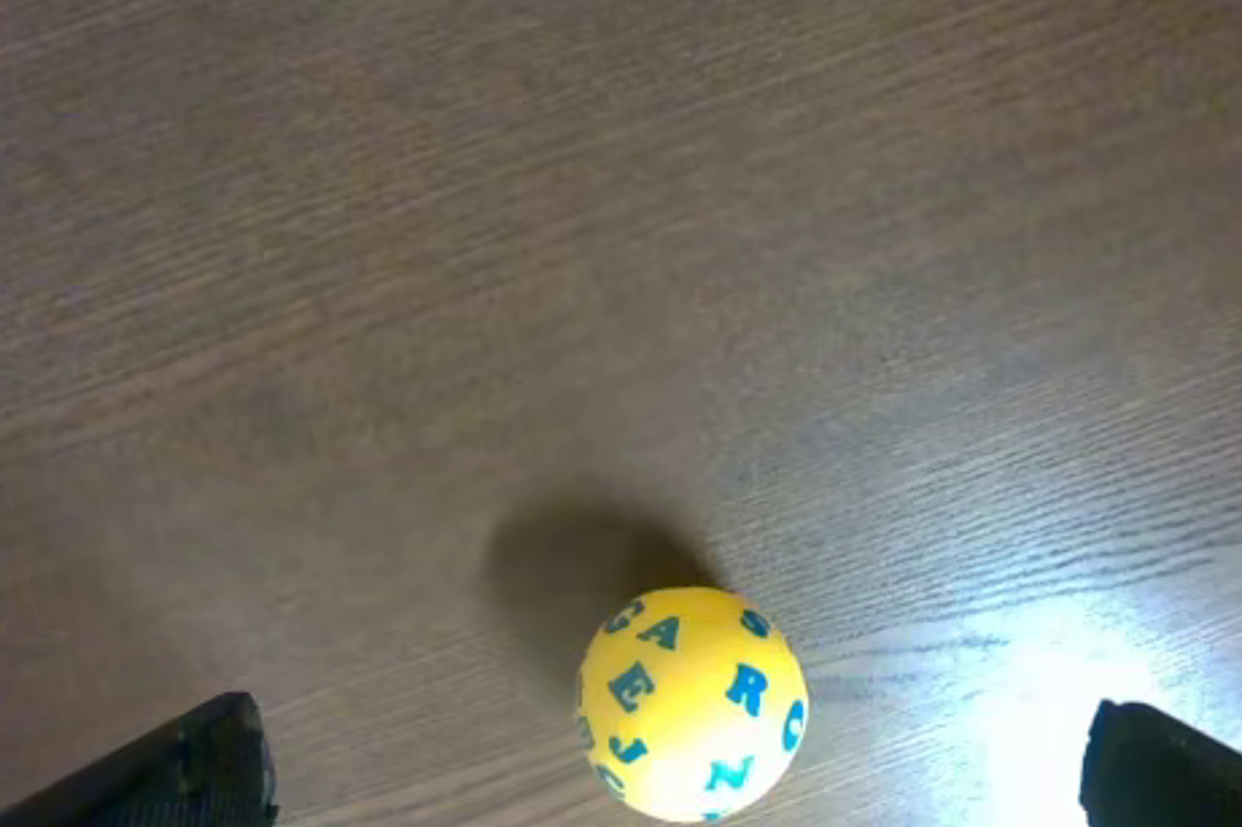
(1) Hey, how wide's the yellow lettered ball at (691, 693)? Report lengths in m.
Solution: 0.063
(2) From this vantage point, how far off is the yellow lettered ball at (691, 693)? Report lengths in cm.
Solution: 22.8
